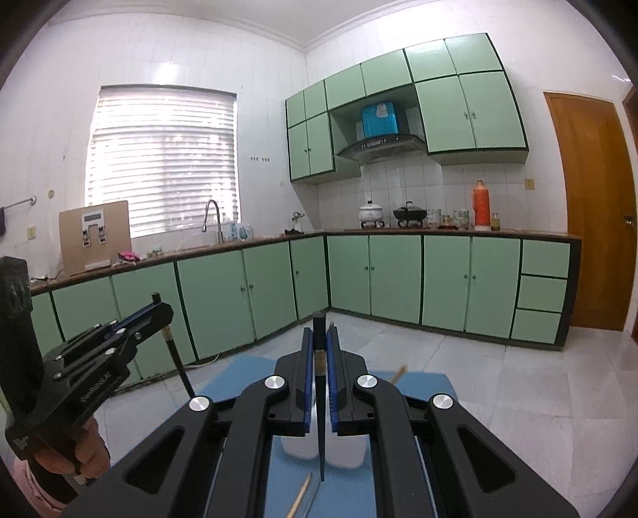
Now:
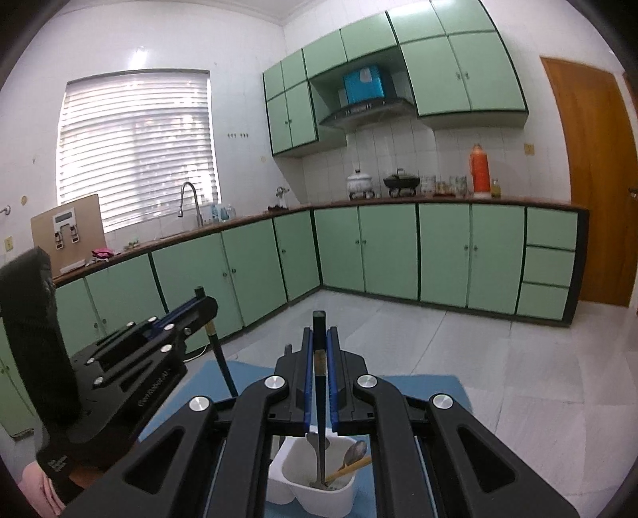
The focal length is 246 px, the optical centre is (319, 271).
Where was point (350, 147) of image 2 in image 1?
[363, 177]
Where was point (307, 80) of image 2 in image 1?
[327, 111]
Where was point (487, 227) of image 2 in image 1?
[485, 258]
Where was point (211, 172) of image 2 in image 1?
[233, 192]
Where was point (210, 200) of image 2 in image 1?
[231, 219]
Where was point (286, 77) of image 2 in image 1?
[307, 106]
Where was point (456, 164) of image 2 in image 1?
[460, 198]
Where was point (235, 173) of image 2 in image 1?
[255, 196]
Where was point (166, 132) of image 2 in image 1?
[193, 149]
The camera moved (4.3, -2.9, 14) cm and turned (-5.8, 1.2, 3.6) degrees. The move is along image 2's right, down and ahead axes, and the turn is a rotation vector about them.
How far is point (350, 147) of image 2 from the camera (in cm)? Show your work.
In image 1: (363, 177)
Lens distortion: too large to triangulate
Estimated depth ≈ 218.8 cm
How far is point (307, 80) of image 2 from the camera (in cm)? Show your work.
In image 1: (327, 111)
Lens distortion: too large to triangulate
Estimated depth ≈ 171.3 cm
